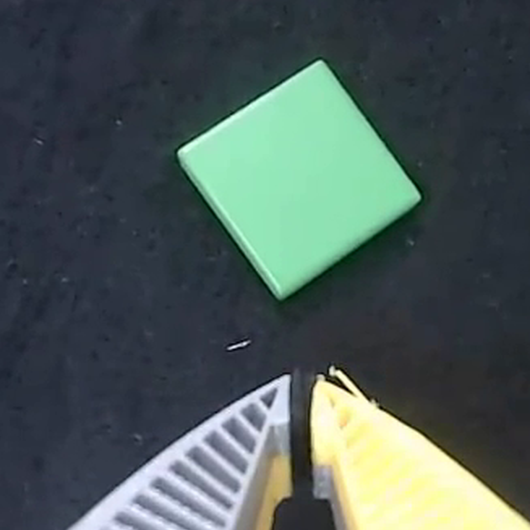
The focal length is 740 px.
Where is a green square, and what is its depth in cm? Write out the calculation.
Location: (299, 177)
Edges: (246, 104), (352, 251)
Size in pixels = √((352 - 246)² + (251 - 104)²) = 181 px
Real size ≈ 3.6 cm
Depth = focal length × real size / size in pixels = 740 × 3.6 / 181 = 14.7 cm
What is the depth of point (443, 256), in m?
0.153
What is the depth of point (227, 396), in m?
0.145
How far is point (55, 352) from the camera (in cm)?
14.3
